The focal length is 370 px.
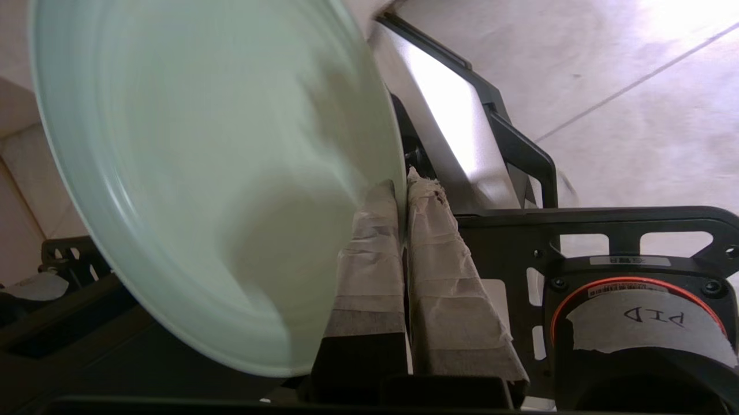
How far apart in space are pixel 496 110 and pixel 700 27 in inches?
13.25

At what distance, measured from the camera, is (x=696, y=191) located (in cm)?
57.3

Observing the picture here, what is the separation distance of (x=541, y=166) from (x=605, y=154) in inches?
9.58

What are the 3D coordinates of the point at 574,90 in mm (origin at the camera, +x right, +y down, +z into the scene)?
(334, -194, 599)

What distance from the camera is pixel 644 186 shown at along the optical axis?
605 millimetres

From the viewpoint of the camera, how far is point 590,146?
0.61 m

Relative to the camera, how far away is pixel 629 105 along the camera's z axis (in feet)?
1.89

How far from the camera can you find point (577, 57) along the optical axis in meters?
0.58

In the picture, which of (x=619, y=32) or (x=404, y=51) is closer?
(x=404, y=51)

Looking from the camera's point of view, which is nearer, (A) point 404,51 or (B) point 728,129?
(A) point 404,51

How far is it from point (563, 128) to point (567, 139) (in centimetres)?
2.1

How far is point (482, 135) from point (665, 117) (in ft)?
1.11

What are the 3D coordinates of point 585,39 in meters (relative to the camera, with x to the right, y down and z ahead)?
(0.337, -0.265, 0.571)

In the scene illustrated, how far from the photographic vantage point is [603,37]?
1.841 ft

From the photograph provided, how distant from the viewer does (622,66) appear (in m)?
0.56

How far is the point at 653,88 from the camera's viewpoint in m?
0.56

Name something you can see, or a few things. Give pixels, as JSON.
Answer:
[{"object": "plate", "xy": [196, 173]}]
